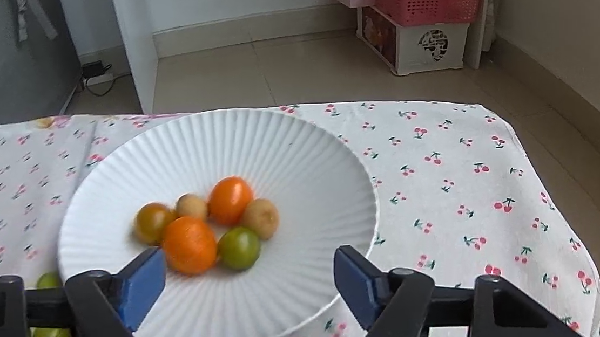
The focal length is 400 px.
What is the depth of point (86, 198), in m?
0.280
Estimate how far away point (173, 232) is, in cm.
24.5
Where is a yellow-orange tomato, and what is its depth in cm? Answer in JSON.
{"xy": [153, 224], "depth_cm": 25.9}
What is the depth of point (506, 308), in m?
0.074
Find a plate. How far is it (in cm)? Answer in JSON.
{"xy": [145, 173], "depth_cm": 31.1}
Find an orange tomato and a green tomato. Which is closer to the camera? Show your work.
Orange tomato: pixel (229, 201), depth ≈ 27.6 cm
Green tomato: pixel (240, 247), depth ≈ 24.7 cm
Comparison: 24.7 < 27.6
Answer: green tomato
